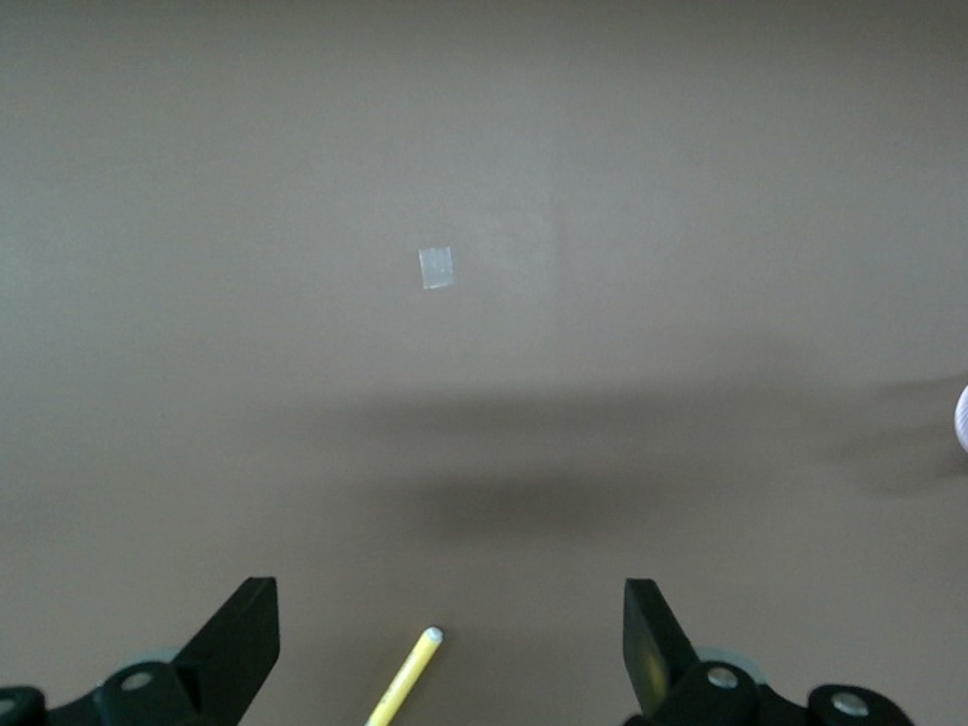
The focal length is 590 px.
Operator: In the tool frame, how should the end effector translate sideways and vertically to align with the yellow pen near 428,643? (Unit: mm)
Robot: Left by 39 mm, then down by 187 mm
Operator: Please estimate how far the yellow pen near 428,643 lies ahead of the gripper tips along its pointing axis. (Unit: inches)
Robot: 11.6 in
